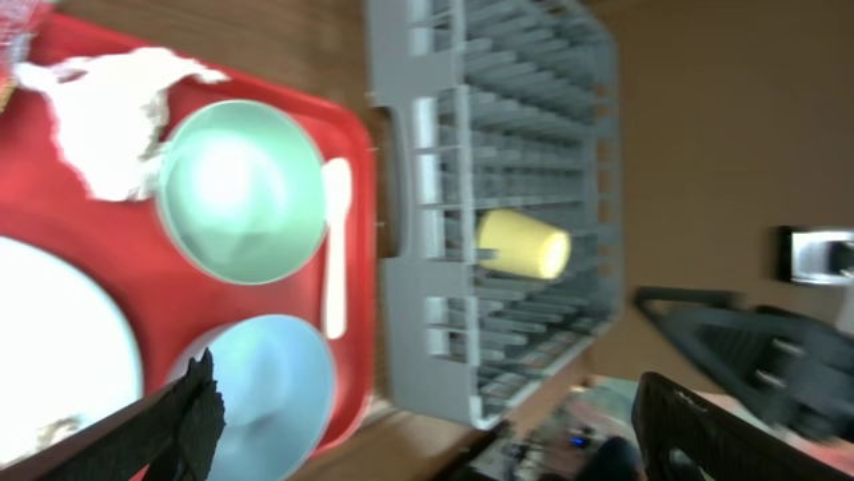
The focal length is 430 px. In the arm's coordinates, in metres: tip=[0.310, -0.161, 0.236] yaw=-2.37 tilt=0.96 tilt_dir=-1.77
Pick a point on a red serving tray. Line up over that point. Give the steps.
Red serving tray: at (104, 235)
Going straight down, the gripper lands at: (114, 304)
Offset right in the image ≈ -0.002 m
Offset up in the image ≈ 0.040 m
Image right, in the arm's axes = (cos(yaw), sin(yaw)) = (cos(-2.37), sin(-2.37)) = (-0.717, -0.697)
Image up, in the arm's axes = (-sin(yaw), cos(yaw)) = (0.697, -0.717)
Move = offset right · image right + offset up · image up = -0.002 · (-0.717, -0.697) + 0.040 · (0.697, -0.717) = (0.029, -0.027) m
Goal = tip + move = (0.310, -0.161) + (0.029, -0.027) = (0.339, -0.188) m
Distance to move = √(0.029² + (-0.027)²) = 0.040 m
Lined up to begin with (within 0.02 m)? 0.040 ≥ 0.02, so no
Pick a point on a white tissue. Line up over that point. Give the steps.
White tissue: at (102, 91)
Going straight down, the gripper lands at: (114, 304)
Offset right in the image ≈ -0.013 m
Offset up in the image ≈ 0.116 m
Image right, in the arm's axes = (cos(yaw), sin(yaw)) = (cos(-2.37), sin(-2.37)) = (-0.717, -0.697)
Image up, in the arm's axes = (-sin(yaw), cos(yaw)) = (0.697, -0.717)
Move = offset right · image right + offset up · image up = -0.013 · (-0.717, -0.697) + 0.116 · (0.697, -0.717) = (0.090, -0.074) m
Goal = tip + move = (0.310, -0.161) + (0.090, -0.074) = (0.400, -0.235) m
Distance to move = √(0.090² + (-0.074)²) = 0.117 m
Lined up to begin with (within 0.02 m)? 0.117 ≥ 0.02, so no
